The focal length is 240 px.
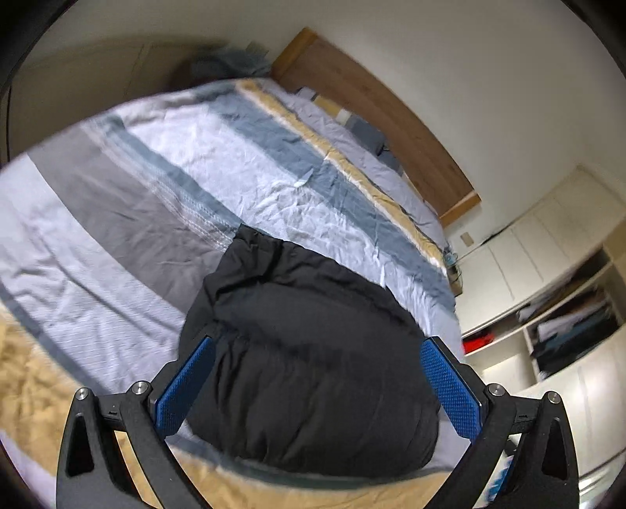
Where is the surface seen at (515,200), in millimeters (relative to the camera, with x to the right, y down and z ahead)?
(1758, -589, 1541)

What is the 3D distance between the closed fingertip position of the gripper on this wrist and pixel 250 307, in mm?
154

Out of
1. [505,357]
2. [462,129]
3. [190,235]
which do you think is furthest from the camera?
[505,357]

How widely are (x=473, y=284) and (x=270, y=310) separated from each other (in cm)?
212.1

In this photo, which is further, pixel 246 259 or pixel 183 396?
pixel 246 259

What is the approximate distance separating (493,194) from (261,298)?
2126 mm

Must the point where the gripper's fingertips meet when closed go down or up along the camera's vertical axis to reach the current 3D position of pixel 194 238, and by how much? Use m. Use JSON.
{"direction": "up", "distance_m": 0.086}

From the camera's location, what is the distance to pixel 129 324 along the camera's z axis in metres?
0.248

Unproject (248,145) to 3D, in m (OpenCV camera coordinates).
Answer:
(-0.214, -0.376, 0.660)

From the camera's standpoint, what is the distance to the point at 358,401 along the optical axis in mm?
252

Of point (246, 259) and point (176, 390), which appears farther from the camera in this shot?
point (246, 259)

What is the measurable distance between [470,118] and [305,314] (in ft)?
6.064

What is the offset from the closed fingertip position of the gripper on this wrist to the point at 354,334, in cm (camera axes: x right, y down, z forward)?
(4.8, 5.1, 16.5)

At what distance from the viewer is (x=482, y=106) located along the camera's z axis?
1133 mm

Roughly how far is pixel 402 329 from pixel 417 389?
0.101m

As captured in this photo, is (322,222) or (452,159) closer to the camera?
(322,222)

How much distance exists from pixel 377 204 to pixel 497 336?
57.38 inches

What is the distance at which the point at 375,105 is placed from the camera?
1313 millimetres

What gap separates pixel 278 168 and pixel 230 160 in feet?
0.580

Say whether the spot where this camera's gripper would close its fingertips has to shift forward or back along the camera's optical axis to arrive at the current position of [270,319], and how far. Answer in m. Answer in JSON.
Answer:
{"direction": "forward", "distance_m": 0.128}

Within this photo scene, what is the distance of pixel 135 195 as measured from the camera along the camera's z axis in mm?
332

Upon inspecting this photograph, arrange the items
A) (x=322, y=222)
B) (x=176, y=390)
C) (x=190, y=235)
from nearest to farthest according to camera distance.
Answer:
(x=176, y=390) < (x=190, y=235) < (x=322, y=222)

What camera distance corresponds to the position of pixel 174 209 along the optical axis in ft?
1.264

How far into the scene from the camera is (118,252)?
0.274m

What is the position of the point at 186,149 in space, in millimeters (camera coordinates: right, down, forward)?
(-318, -285, 474)

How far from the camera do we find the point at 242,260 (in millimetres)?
311

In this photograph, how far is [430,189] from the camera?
5.373ft
